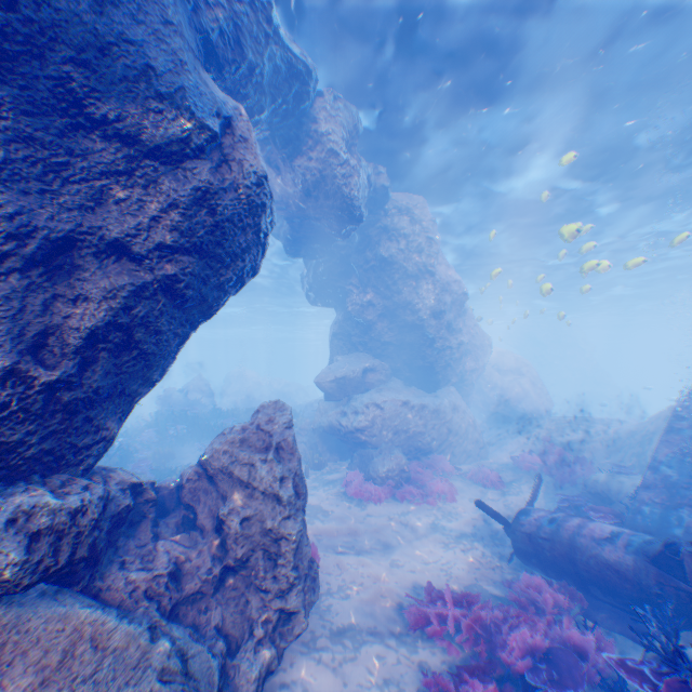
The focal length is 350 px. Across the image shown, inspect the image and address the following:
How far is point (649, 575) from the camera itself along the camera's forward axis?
20.2ft

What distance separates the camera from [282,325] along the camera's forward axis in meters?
55.2

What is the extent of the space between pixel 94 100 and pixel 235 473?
569 cm

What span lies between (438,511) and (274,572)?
7925mm

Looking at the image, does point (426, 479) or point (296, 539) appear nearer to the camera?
point (296, 539)

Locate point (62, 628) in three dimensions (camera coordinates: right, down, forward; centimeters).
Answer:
(-293, 292, 357)

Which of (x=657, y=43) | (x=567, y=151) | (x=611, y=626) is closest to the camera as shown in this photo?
(x=611, y=626)

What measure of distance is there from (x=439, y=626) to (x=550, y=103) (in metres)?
14.5

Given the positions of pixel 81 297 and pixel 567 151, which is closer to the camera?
pixel 81 297

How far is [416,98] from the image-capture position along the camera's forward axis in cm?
1079

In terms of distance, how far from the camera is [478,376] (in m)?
24.0

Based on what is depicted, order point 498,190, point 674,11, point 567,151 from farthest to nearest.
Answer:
point 498,190, point 567,151, point 674,11

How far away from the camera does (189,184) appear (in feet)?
16.4

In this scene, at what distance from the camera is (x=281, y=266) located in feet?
87.2

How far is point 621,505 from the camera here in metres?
9.73

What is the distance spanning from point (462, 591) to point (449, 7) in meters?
13.2

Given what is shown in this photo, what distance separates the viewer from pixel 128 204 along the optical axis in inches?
184

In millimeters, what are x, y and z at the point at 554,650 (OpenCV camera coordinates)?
(3471, 5075, 5770)

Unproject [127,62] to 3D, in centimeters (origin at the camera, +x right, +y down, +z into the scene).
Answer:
(-271, -352, 429)

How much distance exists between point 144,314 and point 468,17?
10109mm

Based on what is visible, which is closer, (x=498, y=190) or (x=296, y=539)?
(x=296, y=539)

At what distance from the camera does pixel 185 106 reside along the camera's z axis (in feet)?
15.7

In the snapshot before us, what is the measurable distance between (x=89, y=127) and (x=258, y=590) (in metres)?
7.00
